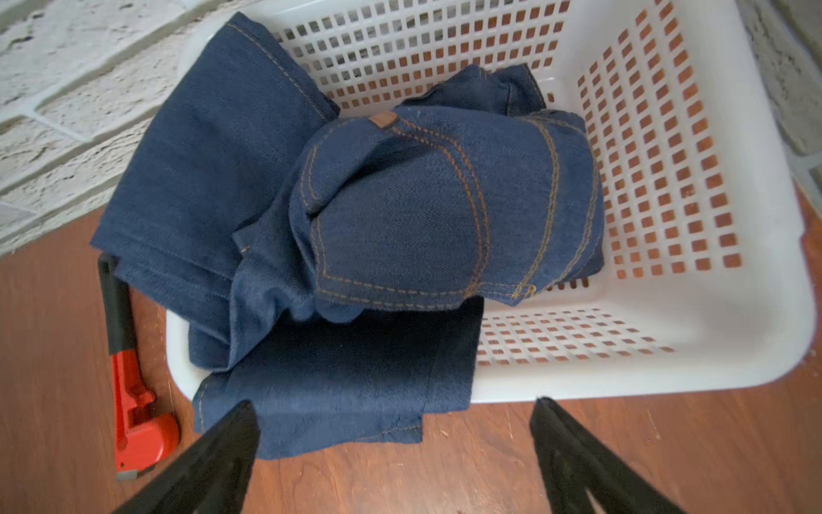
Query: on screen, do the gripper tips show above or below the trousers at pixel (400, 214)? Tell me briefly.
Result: In the 2D image, the gripper tips are below the trousers at pixel (400, 214).
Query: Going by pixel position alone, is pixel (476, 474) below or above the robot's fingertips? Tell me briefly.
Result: In the photo, pixel (476, 474) is below the robot's fingertips.
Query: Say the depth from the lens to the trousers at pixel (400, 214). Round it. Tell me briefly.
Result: 12 centimeters or so.
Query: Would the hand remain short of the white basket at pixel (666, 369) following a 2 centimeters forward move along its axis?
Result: yes
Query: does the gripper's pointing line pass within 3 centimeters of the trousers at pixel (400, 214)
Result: no
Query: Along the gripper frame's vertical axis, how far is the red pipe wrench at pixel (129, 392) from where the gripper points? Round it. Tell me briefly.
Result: Move 17 centimeters down.
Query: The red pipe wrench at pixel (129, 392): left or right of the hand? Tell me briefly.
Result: Should be left.
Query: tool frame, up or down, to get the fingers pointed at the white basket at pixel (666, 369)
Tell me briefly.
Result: You'd move down.
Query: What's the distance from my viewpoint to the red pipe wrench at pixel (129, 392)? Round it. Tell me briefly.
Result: Maybe 29 centimeters.
